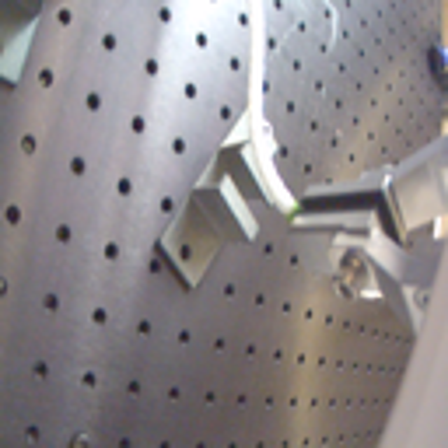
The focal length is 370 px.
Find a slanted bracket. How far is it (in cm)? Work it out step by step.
Pixel: (218, 211)
Opposite edges: (194, 187), (258, 229)
Apparent size = √((258 - 194)² + (229 - 187)²) = 77 px
Physical size ≈ 3.7 cm
Distance from the camera = focal length · physical size / apparent size = 370 · 3.7 / 77 = 17.8 cm
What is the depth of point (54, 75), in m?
0.151
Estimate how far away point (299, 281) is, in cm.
24.9
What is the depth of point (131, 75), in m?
0.174
